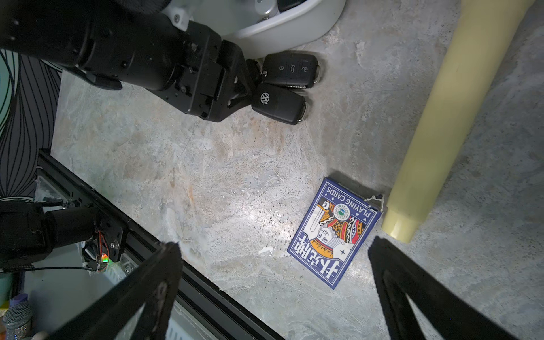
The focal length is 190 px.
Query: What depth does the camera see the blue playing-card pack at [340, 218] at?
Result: approximately 0.190 m
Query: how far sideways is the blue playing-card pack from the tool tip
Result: right 0.065 m
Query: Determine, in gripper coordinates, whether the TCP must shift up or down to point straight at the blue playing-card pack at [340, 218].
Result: down
